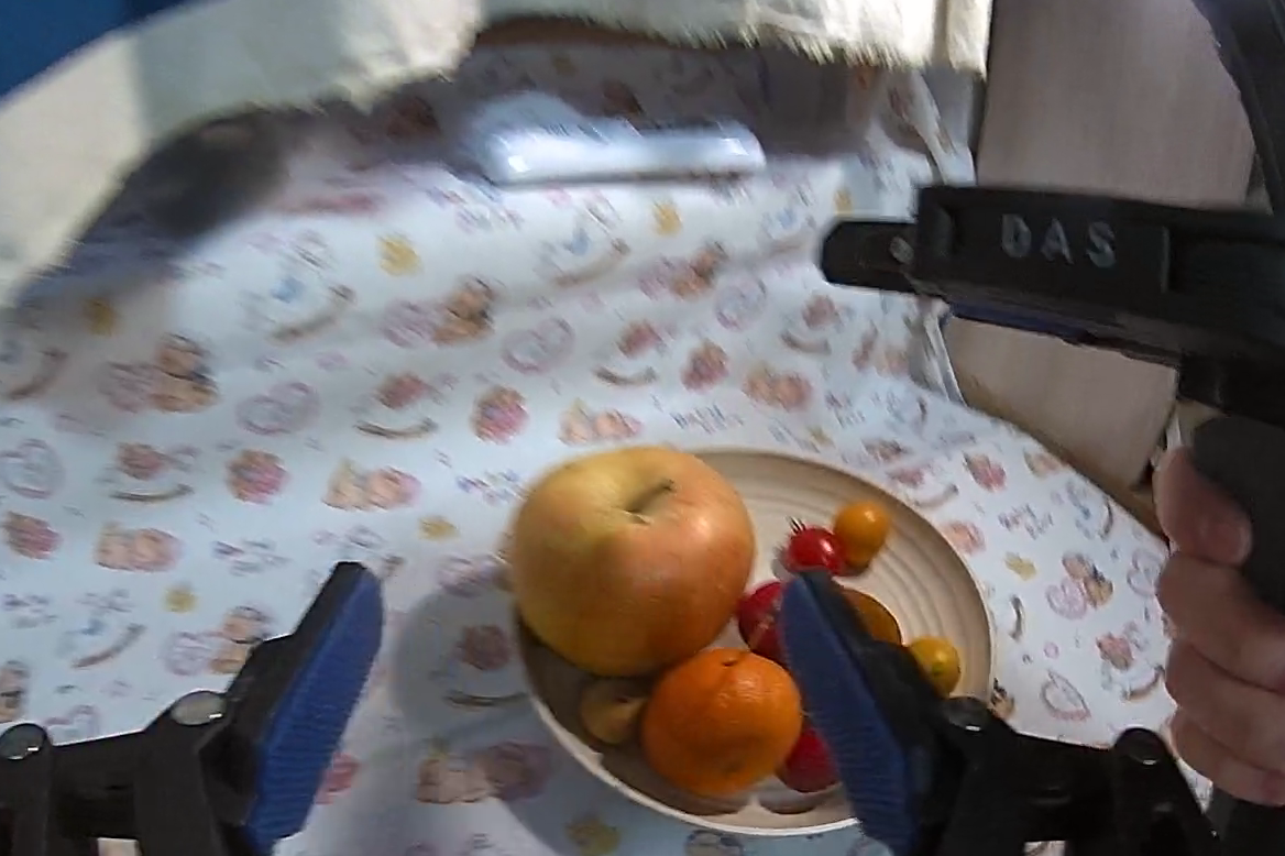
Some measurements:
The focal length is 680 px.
1. To line the apple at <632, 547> up horizontally with the tiny orange fruit at <864, 527> in the image, which way should it not slide, left or right?
Left
2. Within the frame, could more equal-width items be lined up side by side to the left of the plate at <919, 577> than to its right?
Yes
3. Would pulling the tiny orange fruit at <864, 527> to the right bring it closer to the centre of the photo?
No
4. If you guide a person sharing the camera's view toward the plate at <919, 577> by clock directions, with 12 straight ahead, is it closer to 3 o'clock or 9 o'clock?
3 o'clock
